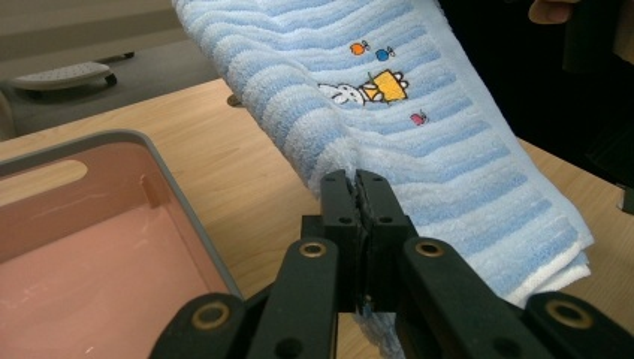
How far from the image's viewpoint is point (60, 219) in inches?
11.45

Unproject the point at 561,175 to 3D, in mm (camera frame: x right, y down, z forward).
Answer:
(290, -5, 382)

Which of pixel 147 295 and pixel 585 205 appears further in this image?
pixel 585 205

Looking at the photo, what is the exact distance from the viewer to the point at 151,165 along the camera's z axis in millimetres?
289

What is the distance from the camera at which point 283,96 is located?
14.8 cm

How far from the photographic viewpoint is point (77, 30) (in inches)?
44.87

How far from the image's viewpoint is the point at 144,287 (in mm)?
268

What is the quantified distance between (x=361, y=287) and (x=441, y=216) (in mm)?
81

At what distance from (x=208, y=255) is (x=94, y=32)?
53.82 inches

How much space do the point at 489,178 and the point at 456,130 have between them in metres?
0.031

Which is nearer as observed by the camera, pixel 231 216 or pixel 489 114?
pixel 489 114

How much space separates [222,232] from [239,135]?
15.9 centimetres

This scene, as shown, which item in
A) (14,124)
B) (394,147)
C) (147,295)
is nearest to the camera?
(394,147)

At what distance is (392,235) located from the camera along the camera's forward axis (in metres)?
0.079

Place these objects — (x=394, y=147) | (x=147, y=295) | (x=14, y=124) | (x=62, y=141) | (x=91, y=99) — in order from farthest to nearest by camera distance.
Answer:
(x=91, y=99) → (x=14, y=124) → (x=62, y=141) → (x=147, y=295) → (x=394, y=147)

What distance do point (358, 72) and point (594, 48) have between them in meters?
0.155

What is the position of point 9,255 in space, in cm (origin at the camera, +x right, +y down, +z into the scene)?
(-26.7, 6.5, 28.0)

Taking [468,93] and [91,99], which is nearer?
[468,93]

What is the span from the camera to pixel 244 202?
342 millimetres

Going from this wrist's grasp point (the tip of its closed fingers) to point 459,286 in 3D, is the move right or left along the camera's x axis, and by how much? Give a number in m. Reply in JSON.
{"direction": "right", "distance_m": 0.017}

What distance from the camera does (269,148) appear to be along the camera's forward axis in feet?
1.345

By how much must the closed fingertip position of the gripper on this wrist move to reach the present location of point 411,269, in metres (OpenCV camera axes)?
(0.010, 0.011, -0.047)

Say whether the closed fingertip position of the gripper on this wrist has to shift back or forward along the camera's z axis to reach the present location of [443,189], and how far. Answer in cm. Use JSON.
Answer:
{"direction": "forward", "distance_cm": 5.0}

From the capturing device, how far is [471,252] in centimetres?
14.4

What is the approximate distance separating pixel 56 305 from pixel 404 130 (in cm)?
29.6

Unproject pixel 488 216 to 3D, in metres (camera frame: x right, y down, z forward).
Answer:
(0.085, 0.018, 0.161)

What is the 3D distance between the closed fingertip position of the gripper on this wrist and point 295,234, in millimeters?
208
